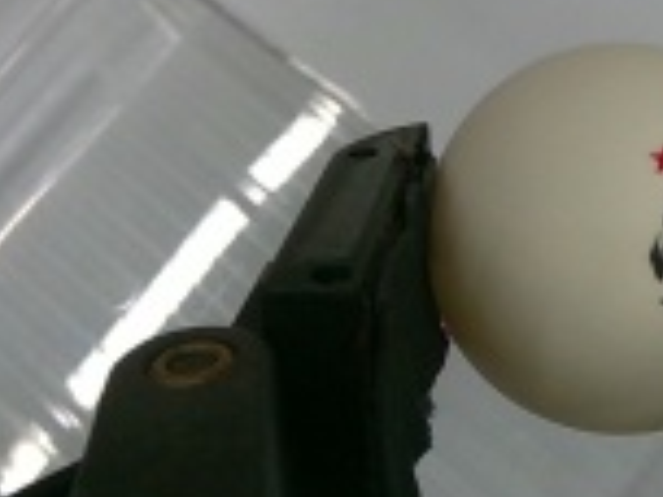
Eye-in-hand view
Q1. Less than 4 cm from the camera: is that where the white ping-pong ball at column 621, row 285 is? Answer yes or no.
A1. No.

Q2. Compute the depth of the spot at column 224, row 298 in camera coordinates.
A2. 28.9 cm.

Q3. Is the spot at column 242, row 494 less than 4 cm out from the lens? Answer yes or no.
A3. No.

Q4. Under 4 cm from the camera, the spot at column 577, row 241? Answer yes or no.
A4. No.

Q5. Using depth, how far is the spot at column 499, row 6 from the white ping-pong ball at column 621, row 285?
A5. 21.0 cm.

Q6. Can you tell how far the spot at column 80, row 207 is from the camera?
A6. 30.2 cm.

